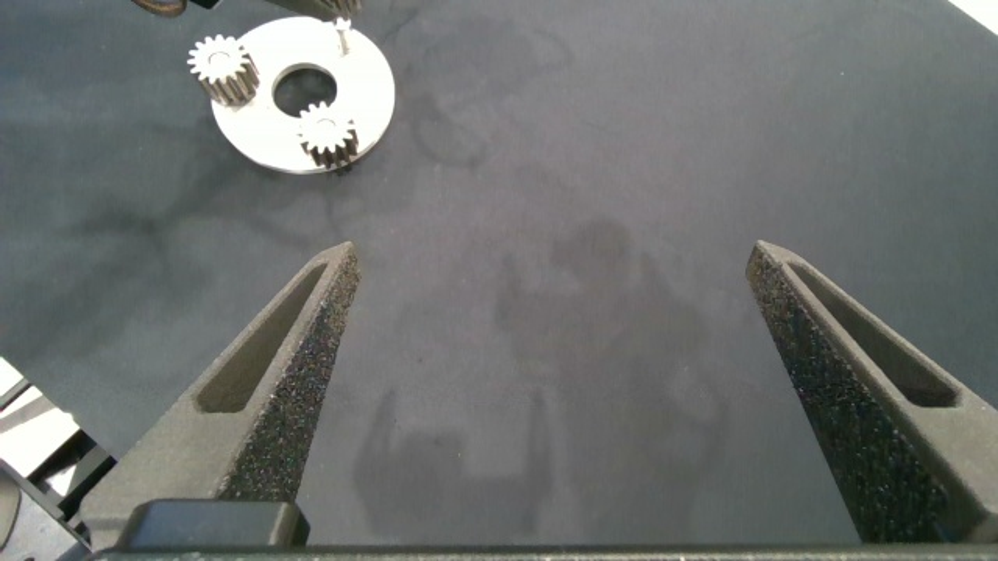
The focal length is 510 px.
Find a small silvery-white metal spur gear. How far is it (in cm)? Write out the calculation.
Position in the image: (223, 67)
Edges: (202, 87), (248, 54)
Size in pixels = √((248 − 202)² + (87 − 54)²) = 57 px
Real size ≈ 4.1 cm
Distance = focal length × real size ÷ size in pixels = 510 × 4.1 ÷ 57 = 36.7 cm
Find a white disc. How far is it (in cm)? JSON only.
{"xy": [292, 44], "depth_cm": 40.6}
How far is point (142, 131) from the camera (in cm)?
38.3
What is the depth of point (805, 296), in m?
0.101
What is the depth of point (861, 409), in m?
0.083
